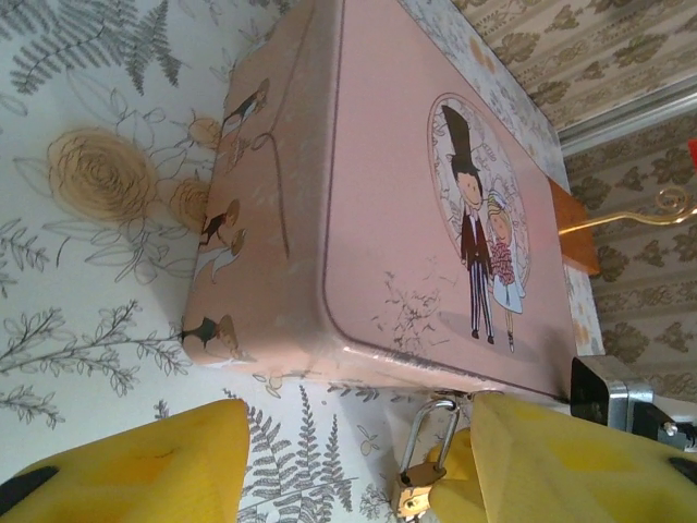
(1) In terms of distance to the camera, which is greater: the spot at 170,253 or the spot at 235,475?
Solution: spot at 170,253
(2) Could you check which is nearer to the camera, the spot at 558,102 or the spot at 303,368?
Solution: spot at 303,368
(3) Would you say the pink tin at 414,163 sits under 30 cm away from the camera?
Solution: Yes.
